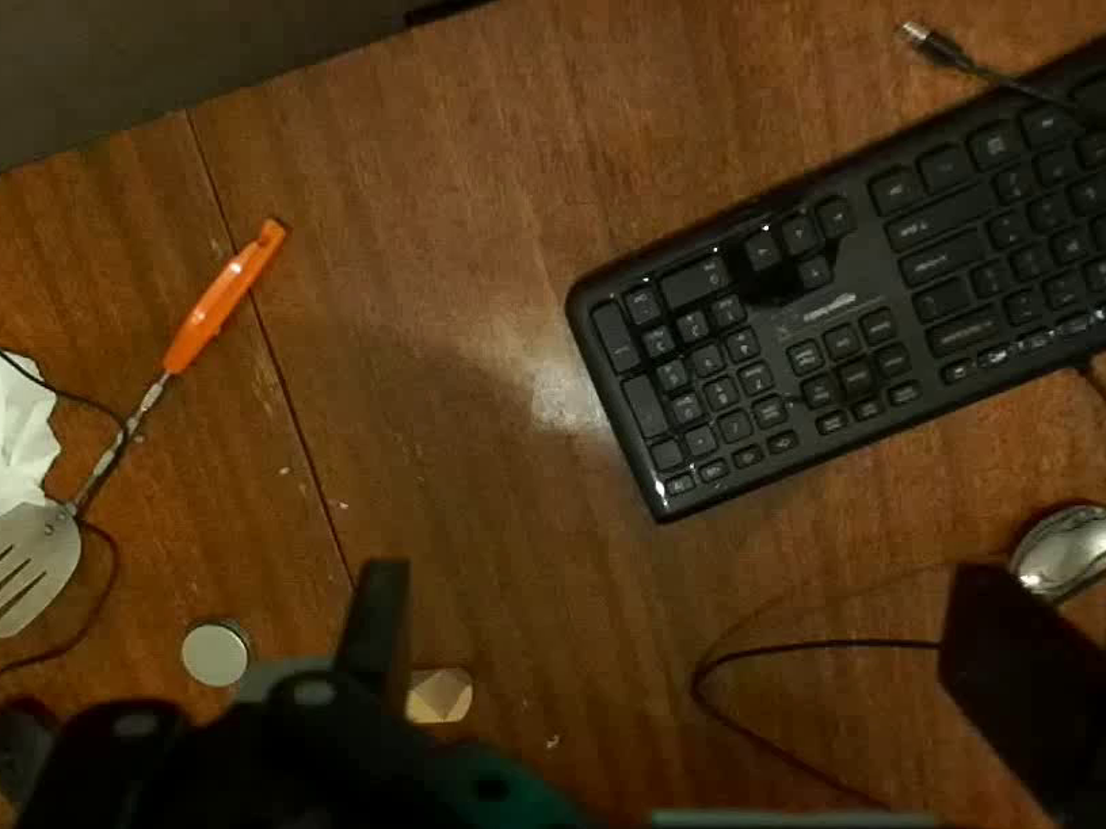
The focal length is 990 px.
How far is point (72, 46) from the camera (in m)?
1.252
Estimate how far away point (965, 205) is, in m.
0.479
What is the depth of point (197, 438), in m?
0.579
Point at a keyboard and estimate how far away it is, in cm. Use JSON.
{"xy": [831, 325], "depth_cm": 50.4}
